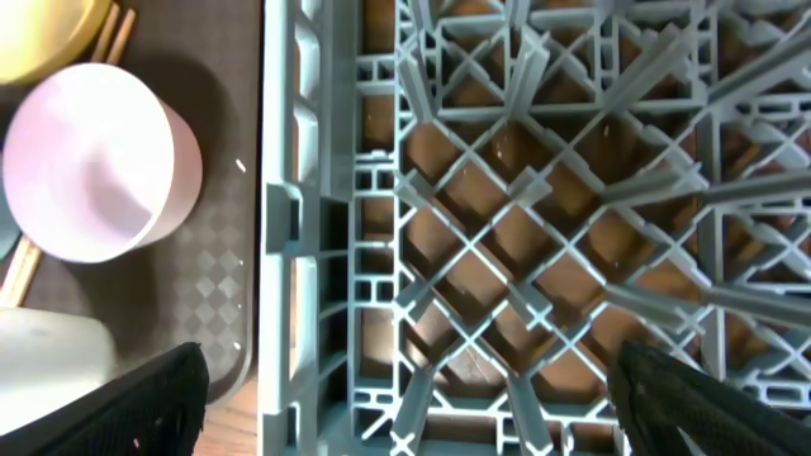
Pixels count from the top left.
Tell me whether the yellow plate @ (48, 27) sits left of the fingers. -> yes
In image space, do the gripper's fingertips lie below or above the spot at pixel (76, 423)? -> above
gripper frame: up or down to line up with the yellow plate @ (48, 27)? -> up
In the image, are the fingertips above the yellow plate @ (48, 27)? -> no
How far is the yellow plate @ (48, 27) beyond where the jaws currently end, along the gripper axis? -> about 26.2 cm
